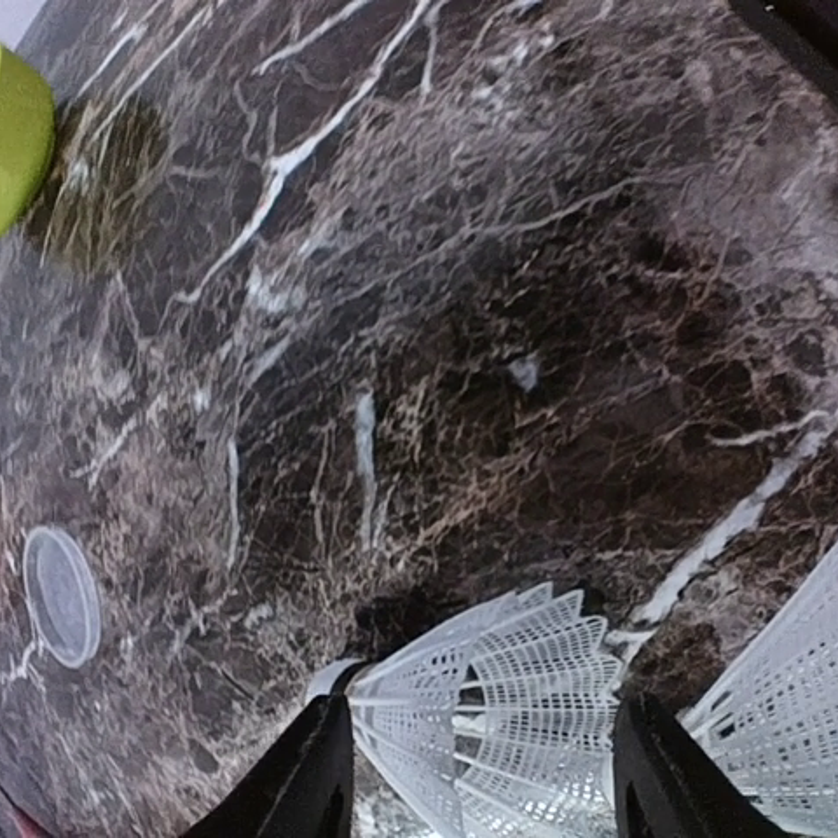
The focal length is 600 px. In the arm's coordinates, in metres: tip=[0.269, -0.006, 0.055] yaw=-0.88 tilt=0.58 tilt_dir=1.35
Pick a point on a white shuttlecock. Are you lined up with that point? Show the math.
White shuttlecock: at (833, 725)
Spot straight below the gripper: (557, 635)
Offset right in the image ≈ 0.068 m
Offset up in the image ≈ -0.017 m
Image right, in the arm's axes = (cos(yaw), sin(yaw)) = (cos(-0.88), sin(-0.88)) = (0.637, -0.771)
Image up, in the arm's axes = (-sin(yaw), cos(yaw)) = (0.771, 0.637)
Move = offset right · image right + offset up · image up = 0.068 · (0.637, -0.771) + (-0.017) · (0.771, 0.637) = (0.030, -0.063) m
Target = tip + move = (0.269, -0.006) + (0.030, -0.063) = (0.299, -0.069) m
Length of the move = √(0.030² + (-0.063)²) = 0.070 m
Lined up (within 0.02 m)? 0.070 ≥ 0.02, so no
